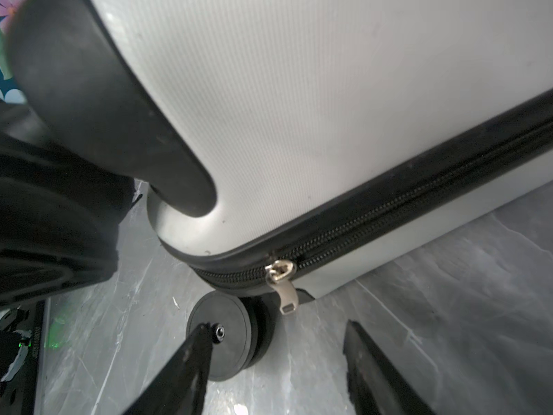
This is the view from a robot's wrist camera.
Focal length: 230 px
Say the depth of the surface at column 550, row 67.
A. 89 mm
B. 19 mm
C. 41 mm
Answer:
A.
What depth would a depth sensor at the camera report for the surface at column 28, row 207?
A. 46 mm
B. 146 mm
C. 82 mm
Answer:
C.
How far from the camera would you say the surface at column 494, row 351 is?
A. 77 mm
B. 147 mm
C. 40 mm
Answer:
B.
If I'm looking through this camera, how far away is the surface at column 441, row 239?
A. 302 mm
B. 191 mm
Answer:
B.
